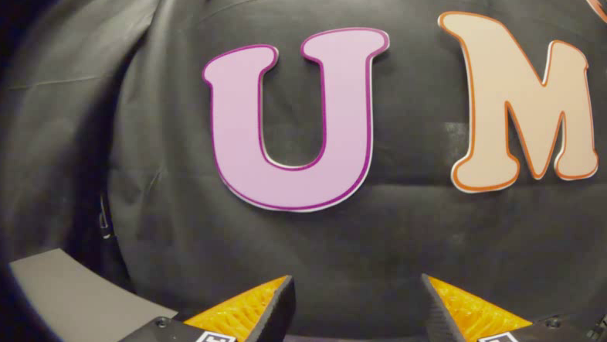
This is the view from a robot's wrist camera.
Compute the depth of the black cloth wall at [360, 241] in camera coordinates. Roughly is fine.
Answer: 32 cm.
So how far away from us is point [191, 97] in this picture? Roughly is fine.
Answer: 39 cm.
which one closer to camera, point [433, 207] or point [234, 306]?
Answer: Point [234, 306].
I need to know if point [226, 189] is closer than 60 cm to the camera. (Y/N)
Answer: Y.
Could you estimate how far point [302, 5] is from the camera? Roughly is fine.
Answer: 32 cm.
Find the depth of point [415, 123]. Roughly is fine.
Answer: 28 cm.
